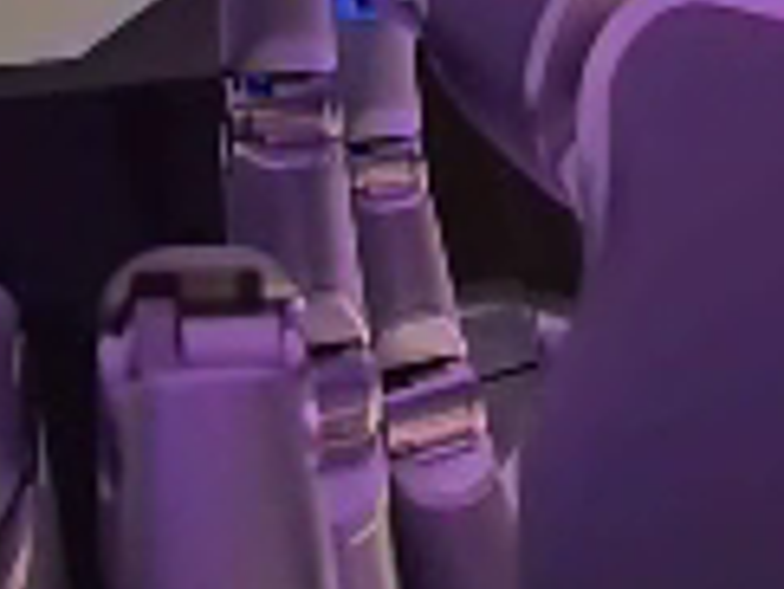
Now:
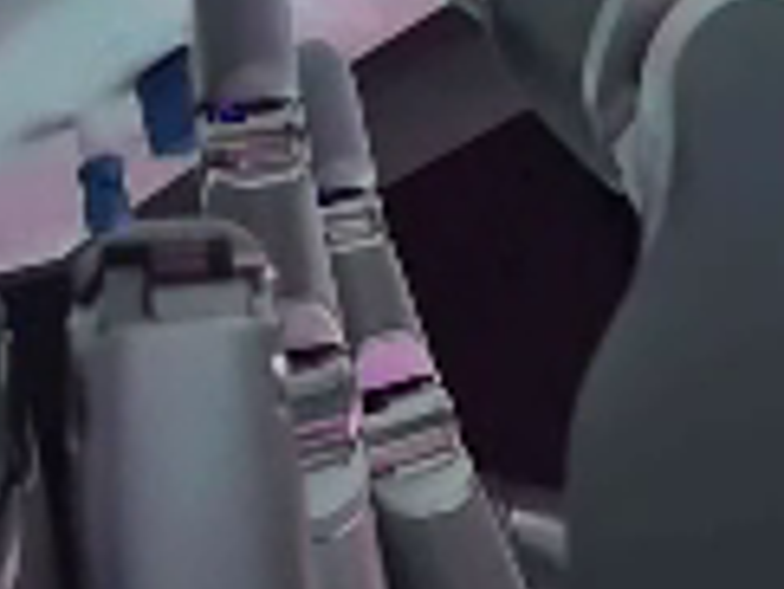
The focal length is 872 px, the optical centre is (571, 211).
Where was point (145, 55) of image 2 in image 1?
out of view
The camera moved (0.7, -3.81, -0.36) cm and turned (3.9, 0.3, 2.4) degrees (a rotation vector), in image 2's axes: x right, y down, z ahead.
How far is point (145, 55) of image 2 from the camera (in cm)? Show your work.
In image 1: out of view, so can't triangulate
Depth ~ 18.5 cm
